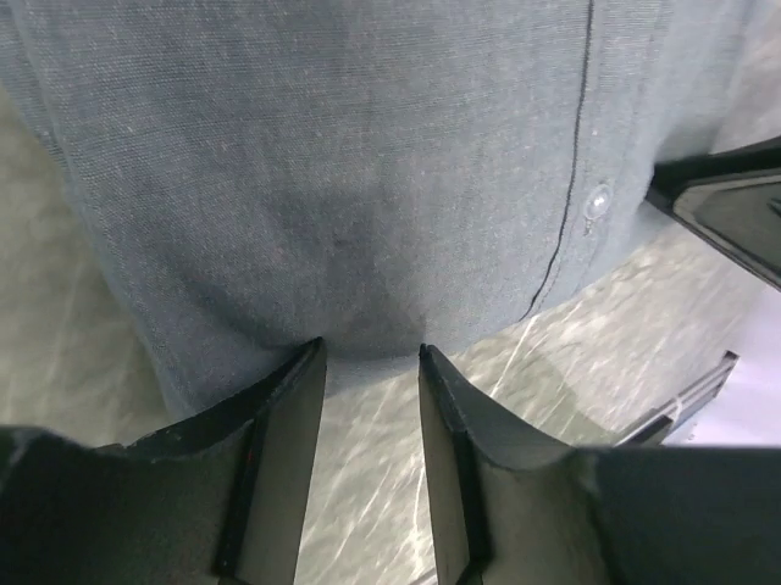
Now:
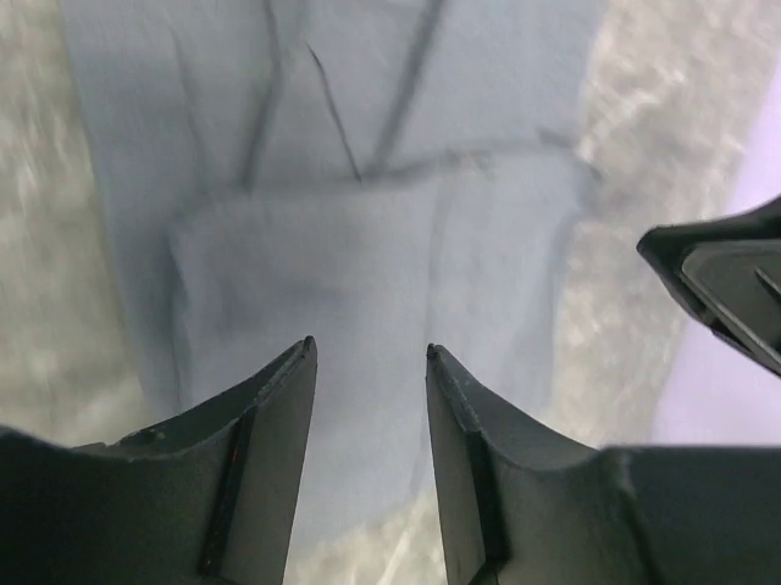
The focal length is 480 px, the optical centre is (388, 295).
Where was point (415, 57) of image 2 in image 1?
out of view
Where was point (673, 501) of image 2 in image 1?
on the gripper
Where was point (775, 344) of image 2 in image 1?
out of view
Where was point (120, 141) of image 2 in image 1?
out of view
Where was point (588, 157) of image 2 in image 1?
out of view
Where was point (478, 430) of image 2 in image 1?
on the gripper
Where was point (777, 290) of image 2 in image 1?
out of view
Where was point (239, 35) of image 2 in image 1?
out of view
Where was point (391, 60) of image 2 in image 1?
out of view
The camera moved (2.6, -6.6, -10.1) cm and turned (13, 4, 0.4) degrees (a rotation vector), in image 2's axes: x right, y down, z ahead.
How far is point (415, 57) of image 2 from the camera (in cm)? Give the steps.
Match in image 1: out of view, so can't triangulate
Depth ~ 21.3 cm
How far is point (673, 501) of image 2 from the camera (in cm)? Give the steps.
Match in image 1: it moves with the camera, so can't triangulate
Depth ~ 3.1 cm
